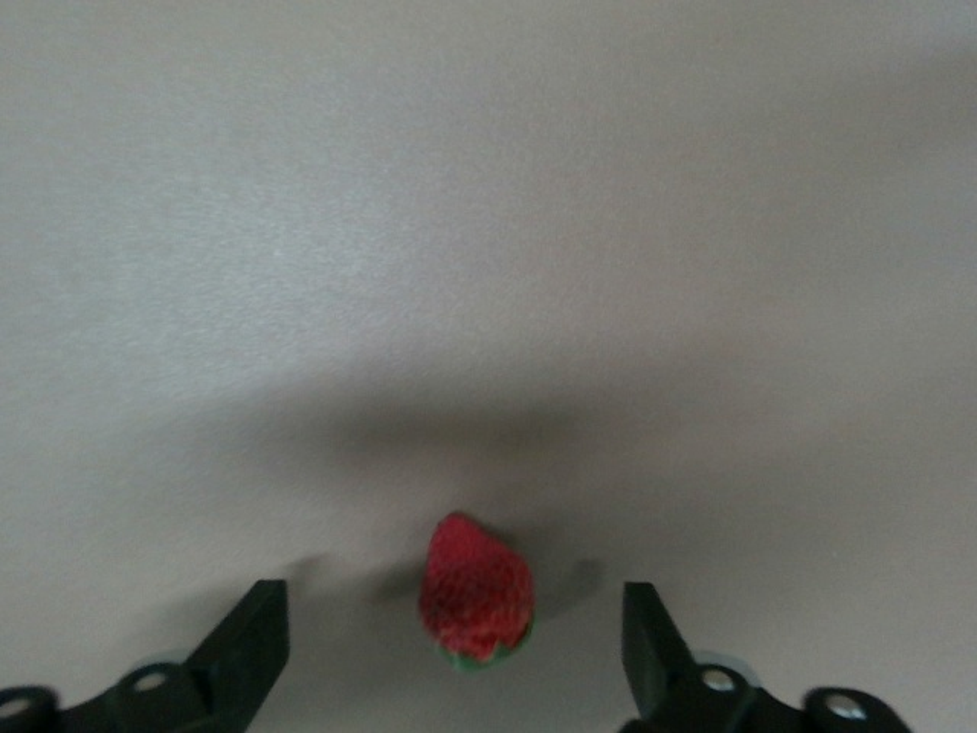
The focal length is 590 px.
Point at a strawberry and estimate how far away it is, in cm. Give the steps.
Position in the image: (477, 591)
Edge pixels: (428, 551), (520, 643)
Span in pixels = sqrt((520 - 428)^2 + (643 - 551)^2) = 130 px
Real span ≈ 3.3 cm
Depth = focal length * real span / span in pixels = 590 * 3.3 / 130 = 15.0 cm
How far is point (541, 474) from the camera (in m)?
0.170
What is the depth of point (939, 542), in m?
0.200
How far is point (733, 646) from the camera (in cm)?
18.9
